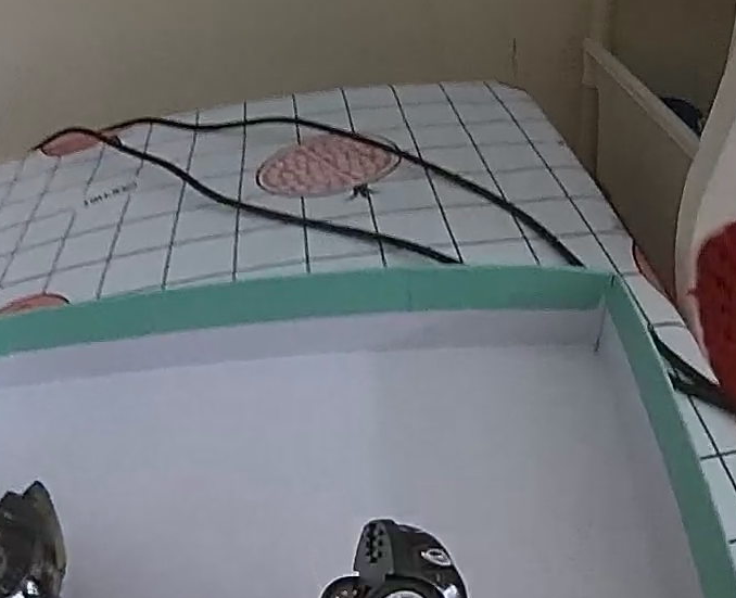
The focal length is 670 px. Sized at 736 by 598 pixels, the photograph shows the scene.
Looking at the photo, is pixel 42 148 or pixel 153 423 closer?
pixel 153 423

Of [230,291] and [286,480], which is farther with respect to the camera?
[230,291]

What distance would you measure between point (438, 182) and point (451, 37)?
0.214 m

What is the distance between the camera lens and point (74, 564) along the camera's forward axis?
0.533 ft

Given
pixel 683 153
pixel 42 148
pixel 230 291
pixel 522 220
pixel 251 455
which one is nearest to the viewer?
pixel 251 455

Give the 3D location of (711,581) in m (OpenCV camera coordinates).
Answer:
(0.078, 0.060, 0.126)

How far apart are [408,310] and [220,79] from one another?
1.104 ft

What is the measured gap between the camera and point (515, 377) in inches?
7.97

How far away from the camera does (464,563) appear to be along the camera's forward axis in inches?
6.10

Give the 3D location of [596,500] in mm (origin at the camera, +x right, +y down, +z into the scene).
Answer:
(62, 53, 166)

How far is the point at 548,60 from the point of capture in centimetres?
47.6

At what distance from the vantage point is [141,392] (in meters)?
0.210

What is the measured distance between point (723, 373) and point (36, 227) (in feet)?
1.051

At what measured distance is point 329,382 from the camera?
0.206 meters

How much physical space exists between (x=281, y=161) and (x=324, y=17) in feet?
0.583

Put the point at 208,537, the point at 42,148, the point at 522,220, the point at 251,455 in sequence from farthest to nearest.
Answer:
1. the point at 42,148
2. the point at 522,220
3. the point at 251,455
4. the point at 208,537

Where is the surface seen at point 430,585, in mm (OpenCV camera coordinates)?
(9, 43, 94)

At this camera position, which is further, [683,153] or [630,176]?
[630,176]

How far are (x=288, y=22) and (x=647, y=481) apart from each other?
1.323 feet

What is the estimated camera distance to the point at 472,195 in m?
0.296

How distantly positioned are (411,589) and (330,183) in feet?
0.790

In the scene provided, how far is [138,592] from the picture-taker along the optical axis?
15.5 centimetres

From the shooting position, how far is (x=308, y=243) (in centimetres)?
27.5
